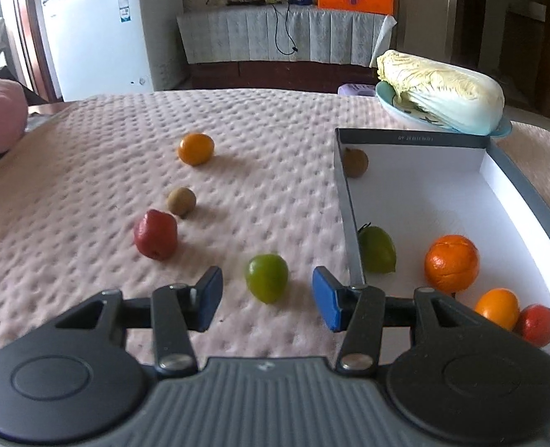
1. nearer the camera? the pink quilted table at (96, 141) or the spot at pixel (470, 52)
The pink quilted table at (96, 141).
2. is the spot at pixel (201, 145) more distant from the lens than the spot at pixel (50, 33)
No.
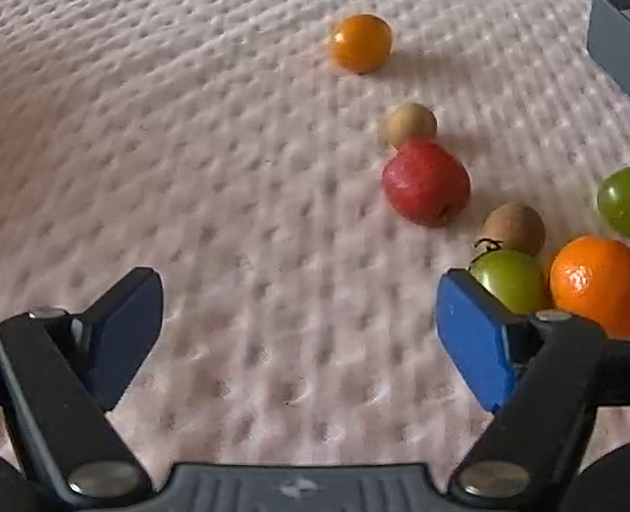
3. nearer the camera? the spot at pixel (152, 399) or the spot at pixel (528, 0)
The spot at pixel (152, 399).
4. is the spot at pixel (49, 400) more distant from the lens than the spot at pixel (34, 168)
No.
